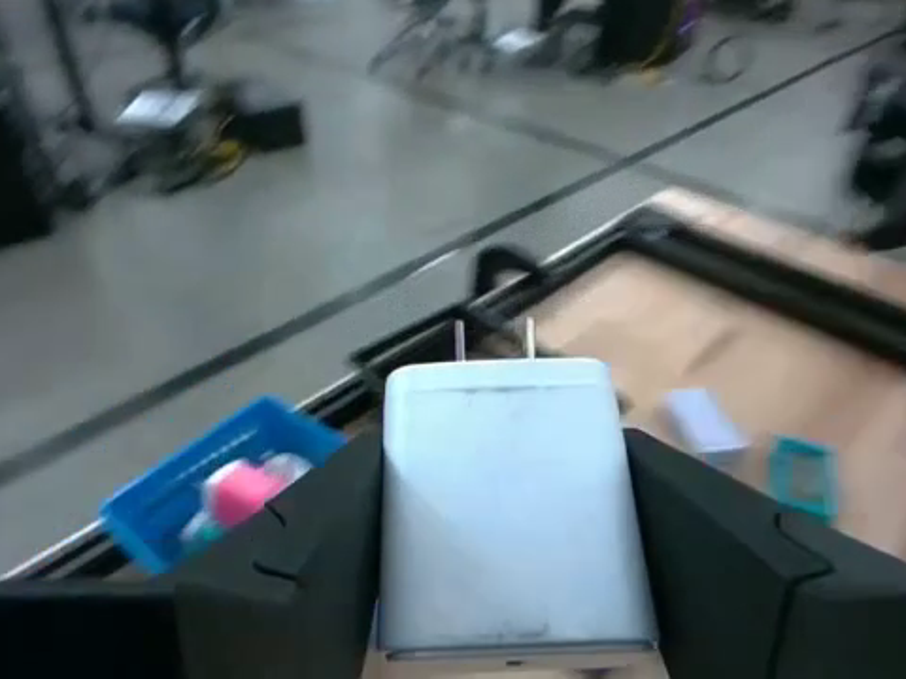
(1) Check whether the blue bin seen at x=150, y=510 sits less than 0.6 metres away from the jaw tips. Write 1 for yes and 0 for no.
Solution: 1
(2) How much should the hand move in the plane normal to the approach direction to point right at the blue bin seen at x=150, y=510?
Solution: left: 0.172 metres, down: 0.139 metres
